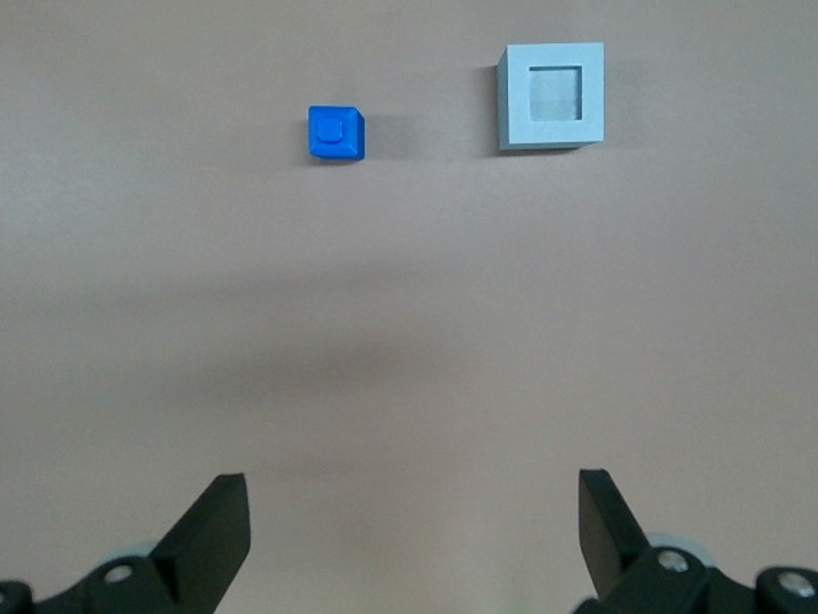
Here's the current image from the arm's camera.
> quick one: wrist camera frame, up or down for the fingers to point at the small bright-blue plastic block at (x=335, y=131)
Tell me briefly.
Direction: up.
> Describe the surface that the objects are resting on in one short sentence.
The objects are on a plain, smooth, greyish-beige surface.
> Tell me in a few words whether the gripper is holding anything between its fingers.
No, nothing is held.
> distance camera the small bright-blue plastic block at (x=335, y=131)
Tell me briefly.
About 514 millimeters.
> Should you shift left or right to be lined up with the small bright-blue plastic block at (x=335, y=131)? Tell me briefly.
The small bright-blue plastic block at (x=335, y=131)? left.
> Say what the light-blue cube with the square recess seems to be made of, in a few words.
Probably plastic.
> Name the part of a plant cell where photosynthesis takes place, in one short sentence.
Photosynthesis takes place in the chloroplasts.
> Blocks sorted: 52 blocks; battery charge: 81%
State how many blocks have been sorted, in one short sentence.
52 blocks have been sorted.
